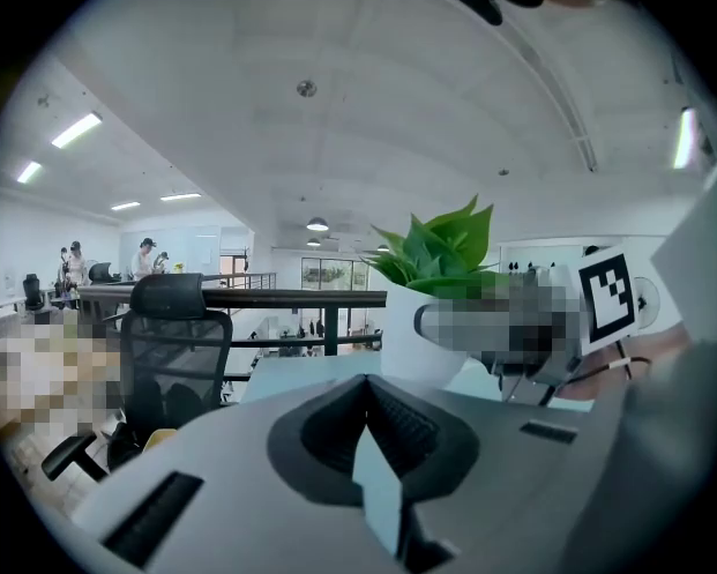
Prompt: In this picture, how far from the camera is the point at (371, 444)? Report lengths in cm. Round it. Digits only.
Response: 29

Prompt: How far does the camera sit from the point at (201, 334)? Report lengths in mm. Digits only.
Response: 457

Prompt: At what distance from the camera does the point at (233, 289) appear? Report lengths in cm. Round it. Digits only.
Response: 61

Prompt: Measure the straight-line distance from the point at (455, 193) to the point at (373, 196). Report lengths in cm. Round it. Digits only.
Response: 230

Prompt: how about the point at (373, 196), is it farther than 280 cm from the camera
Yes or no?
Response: yes

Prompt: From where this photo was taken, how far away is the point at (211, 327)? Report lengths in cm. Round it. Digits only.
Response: 48

